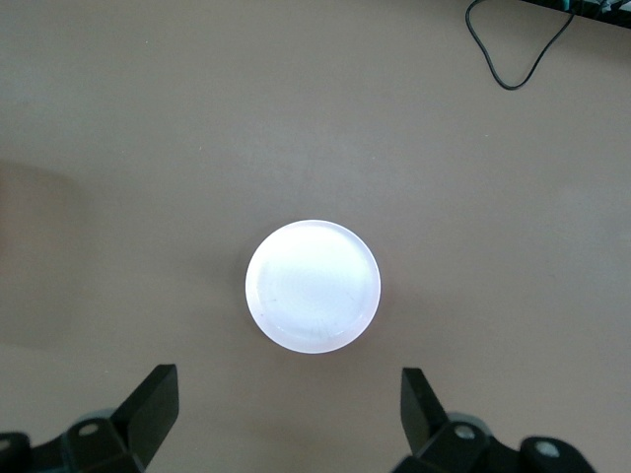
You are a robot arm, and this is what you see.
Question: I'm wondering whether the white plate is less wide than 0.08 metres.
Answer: no

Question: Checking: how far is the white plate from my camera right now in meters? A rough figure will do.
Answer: 0.53

